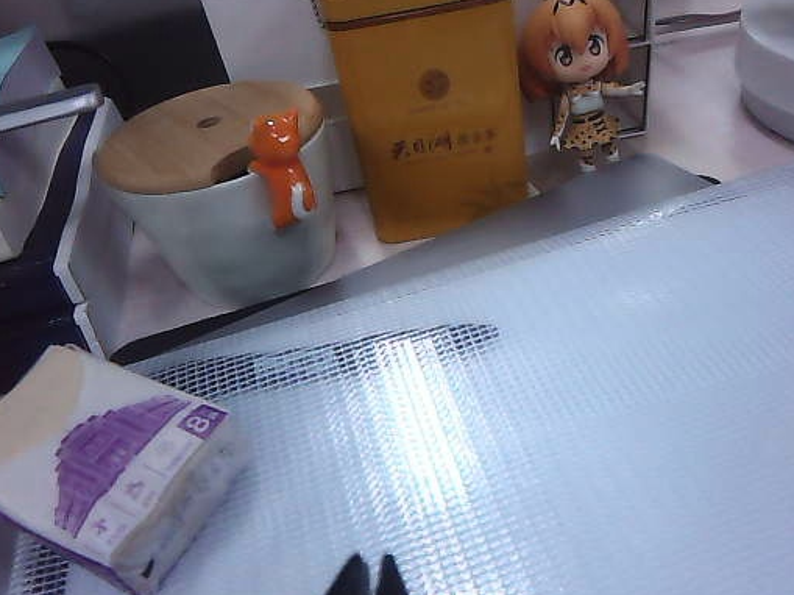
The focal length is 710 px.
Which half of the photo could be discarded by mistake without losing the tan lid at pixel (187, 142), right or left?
Right.
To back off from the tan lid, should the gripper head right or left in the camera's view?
Right.
